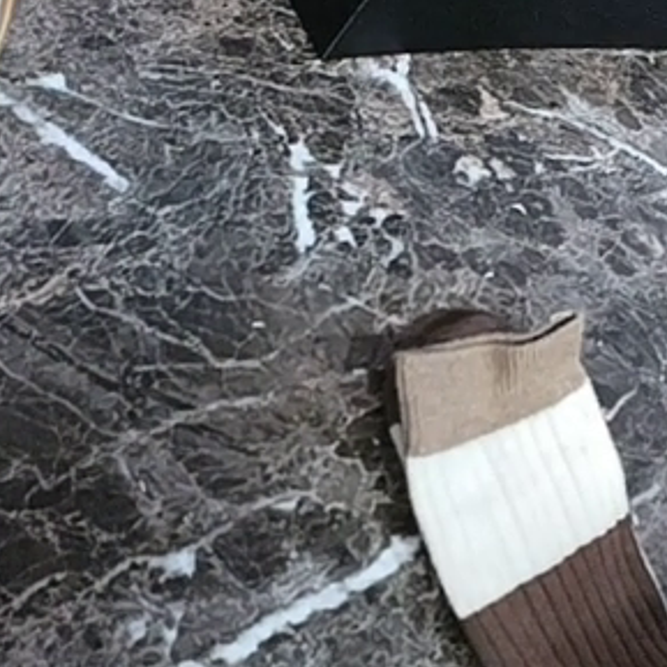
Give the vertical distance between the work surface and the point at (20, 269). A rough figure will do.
0 inches
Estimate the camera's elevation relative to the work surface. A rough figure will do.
7 inches
